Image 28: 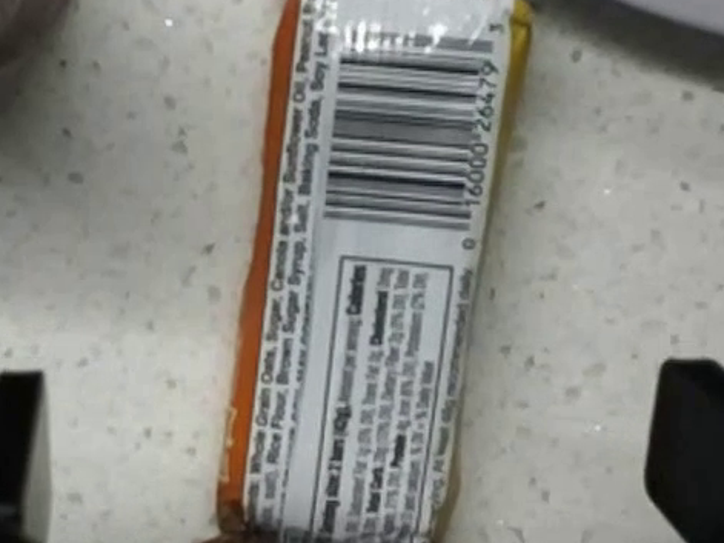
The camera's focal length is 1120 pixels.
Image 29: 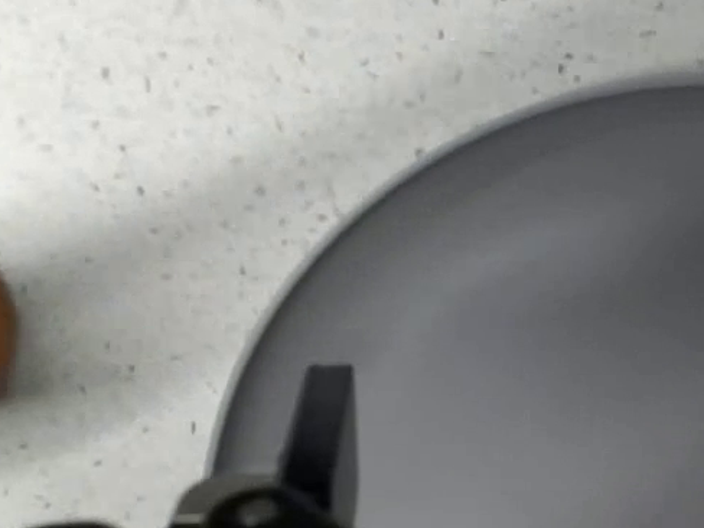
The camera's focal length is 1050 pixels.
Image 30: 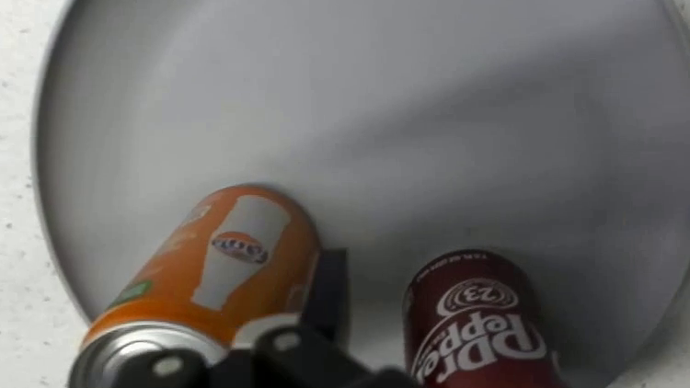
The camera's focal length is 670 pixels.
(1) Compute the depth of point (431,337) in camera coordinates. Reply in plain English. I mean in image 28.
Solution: The estimated depth of point (431,337) from the camera is 197 mm.
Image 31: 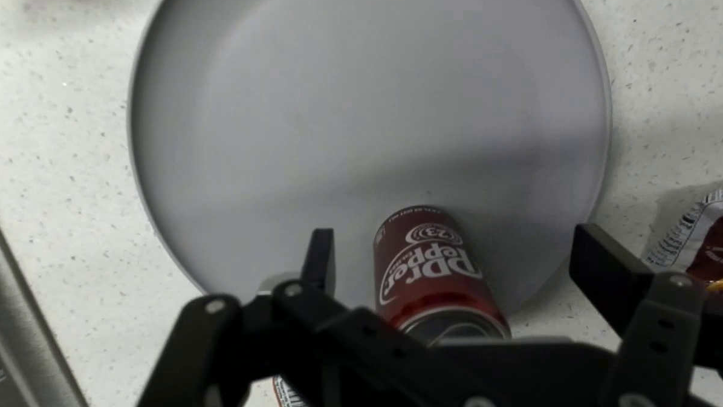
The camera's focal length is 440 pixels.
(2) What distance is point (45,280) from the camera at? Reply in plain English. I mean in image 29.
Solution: The camera depth at point (45,280) is 294 mm.
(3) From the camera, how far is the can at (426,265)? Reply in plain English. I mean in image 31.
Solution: The can at (426,265) is at a depth of 198 mm.
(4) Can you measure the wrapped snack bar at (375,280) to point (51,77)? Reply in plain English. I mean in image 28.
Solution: The vector from the wrapped snack bar at (375,280) to point (51,77) has a length of 75 mm.
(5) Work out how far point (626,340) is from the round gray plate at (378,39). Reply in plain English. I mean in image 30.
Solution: The distance of point (626,340) from the round gray plate at (378,39) is about 167 mm.
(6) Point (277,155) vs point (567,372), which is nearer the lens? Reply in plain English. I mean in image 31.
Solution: Between point (277,155) and point (567,372), the one closer to the camera is point (567,372).
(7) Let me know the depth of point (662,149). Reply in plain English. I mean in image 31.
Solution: Point (662,149) has a depth from the camera of 255 mm.
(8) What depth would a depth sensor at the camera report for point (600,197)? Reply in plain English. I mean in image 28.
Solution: Measured from the camera, point (600,197) is 224 mm away.
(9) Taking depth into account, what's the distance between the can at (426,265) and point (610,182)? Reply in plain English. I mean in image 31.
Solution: Between the can at (426,265) and point (610,182), the distance is 143 mm.
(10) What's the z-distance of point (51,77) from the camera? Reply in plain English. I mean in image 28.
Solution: The distance from the camera to point (51,77) is 211 mm.
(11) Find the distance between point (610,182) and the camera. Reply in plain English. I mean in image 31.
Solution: The z-distance from the camera to point (610,182) is 263 mm.
